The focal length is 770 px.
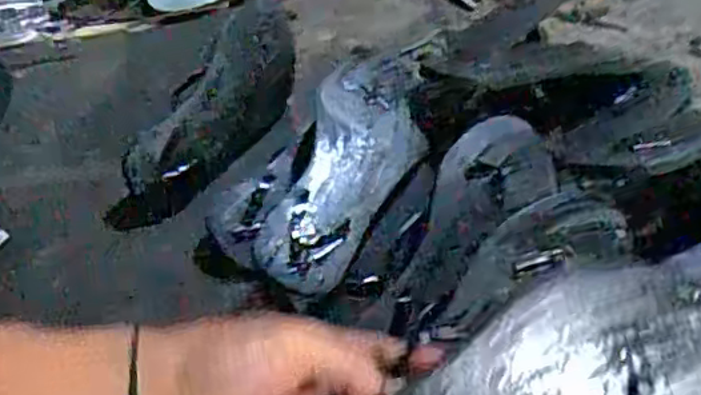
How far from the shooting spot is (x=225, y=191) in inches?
24.15

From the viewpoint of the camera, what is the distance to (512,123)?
61.3 centimetres

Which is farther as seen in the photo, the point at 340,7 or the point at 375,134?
the point at 340,7

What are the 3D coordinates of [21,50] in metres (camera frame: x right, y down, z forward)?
(-0.335, -0.153, 0.750)

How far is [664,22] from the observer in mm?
818

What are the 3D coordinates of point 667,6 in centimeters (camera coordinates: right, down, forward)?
(29.3, -18.0, 83.2)

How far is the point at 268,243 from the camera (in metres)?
0.545

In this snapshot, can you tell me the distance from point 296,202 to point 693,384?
0.934ft

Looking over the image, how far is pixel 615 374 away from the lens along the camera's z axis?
355 millimetres

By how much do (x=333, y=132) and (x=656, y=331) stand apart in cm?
31.1

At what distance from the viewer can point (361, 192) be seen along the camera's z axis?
584 mm

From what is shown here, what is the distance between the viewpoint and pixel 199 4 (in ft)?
2.640

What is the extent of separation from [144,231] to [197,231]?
0.046m

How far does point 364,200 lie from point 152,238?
0.168 meters

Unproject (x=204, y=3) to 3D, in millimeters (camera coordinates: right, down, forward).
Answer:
(-154, -202, 804)

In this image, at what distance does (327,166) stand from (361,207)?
0.042 m

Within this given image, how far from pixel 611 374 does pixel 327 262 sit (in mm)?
235

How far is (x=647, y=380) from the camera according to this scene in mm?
359

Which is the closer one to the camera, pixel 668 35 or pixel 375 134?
pixel 375 134

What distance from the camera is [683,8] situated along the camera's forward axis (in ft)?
2.722
